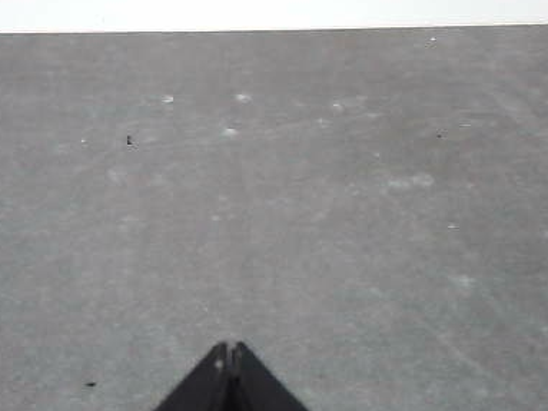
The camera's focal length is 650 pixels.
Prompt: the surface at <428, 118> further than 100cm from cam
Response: No.

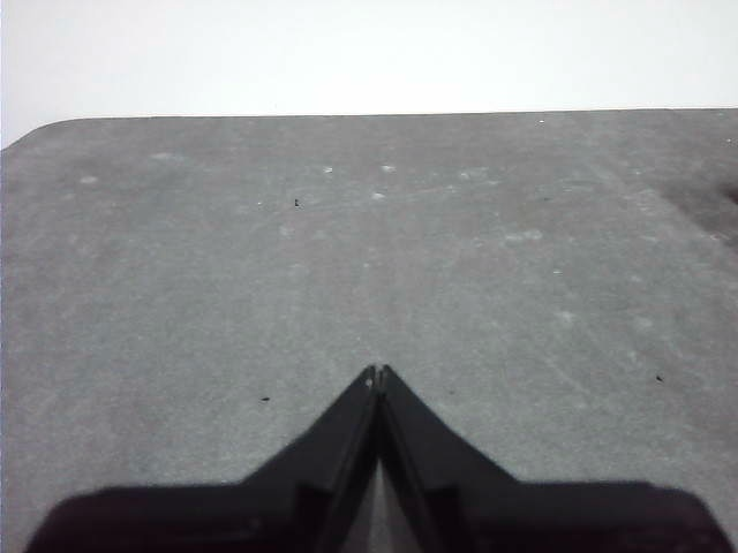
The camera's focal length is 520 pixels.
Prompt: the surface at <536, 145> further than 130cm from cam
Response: No.

